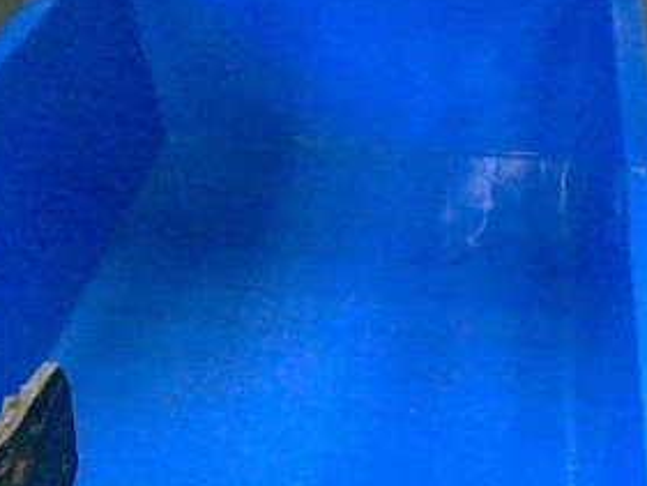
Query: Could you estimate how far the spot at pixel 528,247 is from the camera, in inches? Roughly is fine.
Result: 25 in
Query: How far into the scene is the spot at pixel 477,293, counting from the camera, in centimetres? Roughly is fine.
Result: 59 cm
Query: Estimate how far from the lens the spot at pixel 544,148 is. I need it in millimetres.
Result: 698 mm
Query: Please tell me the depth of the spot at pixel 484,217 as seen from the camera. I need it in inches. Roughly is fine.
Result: 26 in
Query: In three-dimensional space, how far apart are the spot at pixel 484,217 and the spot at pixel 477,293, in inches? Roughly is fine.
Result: 3 in
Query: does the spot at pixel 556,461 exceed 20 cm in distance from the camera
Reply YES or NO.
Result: YES
